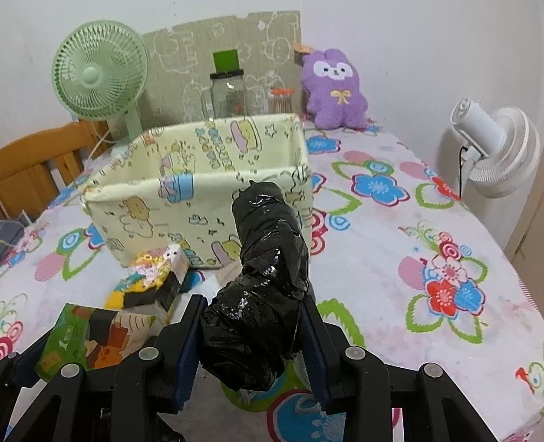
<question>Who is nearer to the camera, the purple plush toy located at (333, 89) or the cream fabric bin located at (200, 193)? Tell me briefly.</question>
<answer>The nearer one is the cream fabric bin.</answer>
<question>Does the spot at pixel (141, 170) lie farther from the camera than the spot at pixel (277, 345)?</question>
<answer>Yes.</answer>
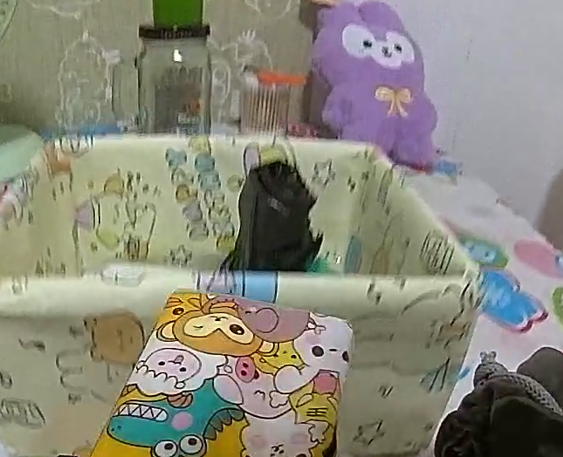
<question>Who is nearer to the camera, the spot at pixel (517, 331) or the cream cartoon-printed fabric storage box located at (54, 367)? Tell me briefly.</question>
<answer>The nearer one is the cream cartoon-printed fabric storage box located at (54, 367).</answer>
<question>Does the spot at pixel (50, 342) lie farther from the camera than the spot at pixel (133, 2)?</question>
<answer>No.</answer>
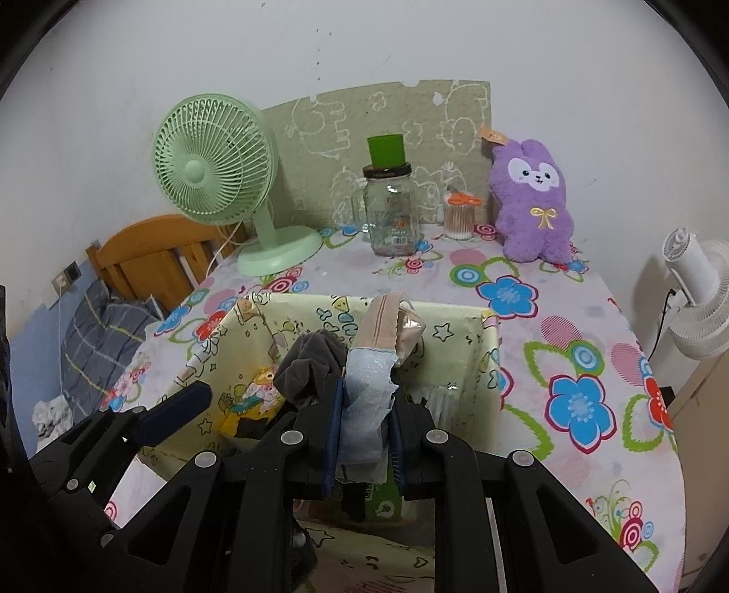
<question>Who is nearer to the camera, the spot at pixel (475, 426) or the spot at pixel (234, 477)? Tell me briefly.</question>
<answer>The nearer one is the spot at pixel (234, 477).</answer>
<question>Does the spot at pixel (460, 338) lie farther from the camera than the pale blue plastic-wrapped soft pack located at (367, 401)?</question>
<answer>Yes.</answer>
